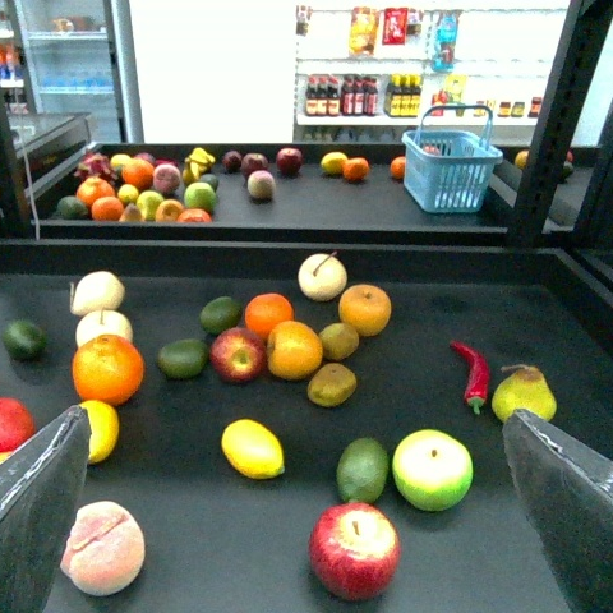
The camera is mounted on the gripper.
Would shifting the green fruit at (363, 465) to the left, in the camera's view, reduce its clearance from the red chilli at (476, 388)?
no
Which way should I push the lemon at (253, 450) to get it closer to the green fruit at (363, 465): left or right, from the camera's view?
right
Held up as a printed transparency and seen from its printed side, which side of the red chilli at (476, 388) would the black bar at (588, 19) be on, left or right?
right
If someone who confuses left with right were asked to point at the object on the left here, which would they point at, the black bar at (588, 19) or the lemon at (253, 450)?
the black bar
